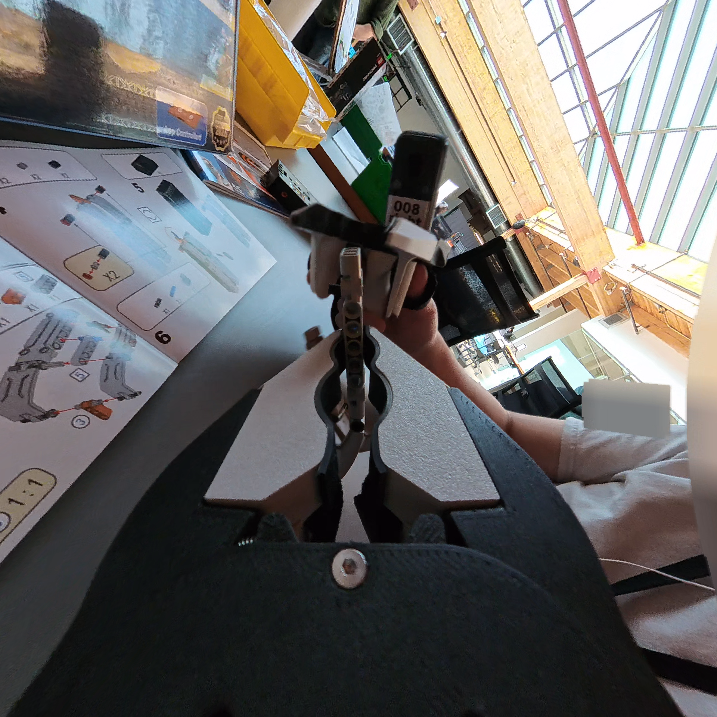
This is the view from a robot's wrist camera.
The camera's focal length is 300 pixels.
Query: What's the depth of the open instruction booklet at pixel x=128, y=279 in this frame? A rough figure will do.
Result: 16 cm.
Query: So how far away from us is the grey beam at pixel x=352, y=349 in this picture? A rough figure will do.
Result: 12 cm.
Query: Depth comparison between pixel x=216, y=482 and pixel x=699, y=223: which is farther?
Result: Pixel x=699, y=223.
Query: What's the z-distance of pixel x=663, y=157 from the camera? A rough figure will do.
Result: 481 cm.
